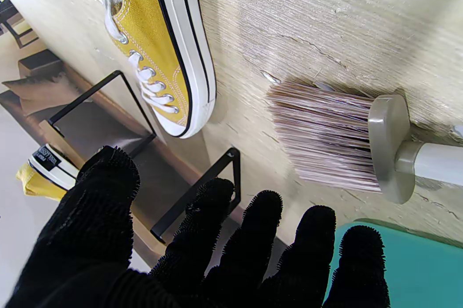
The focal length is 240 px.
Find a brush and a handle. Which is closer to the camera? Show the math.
Brush: pixel (353, 152), depth ≈ 15.5 cm
Handle: pixel (461, 166), depth ≈ 10.8 cm
Compare the depths: 10.8 < 15.5
Closer: handle
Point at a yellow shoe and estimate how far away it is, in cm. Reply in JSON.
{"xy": [153, 17], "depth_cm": 16.8}
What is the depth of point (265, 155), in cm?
27.7
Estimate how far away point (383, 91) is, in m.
0.130
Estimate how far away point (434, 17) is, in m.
0.094
